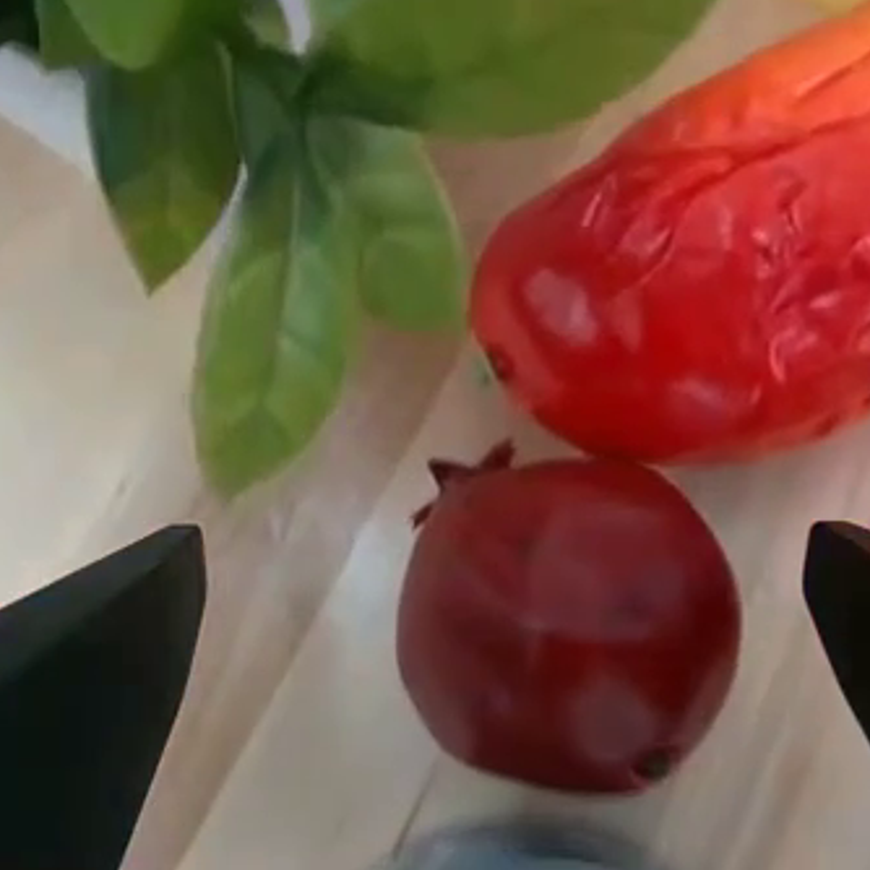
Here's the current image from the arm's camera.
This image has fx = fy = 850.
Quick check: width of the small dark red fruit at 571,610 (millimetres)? around 45 millimetres
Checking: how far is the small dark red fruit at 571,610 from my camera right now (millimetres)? around 104 millimetres
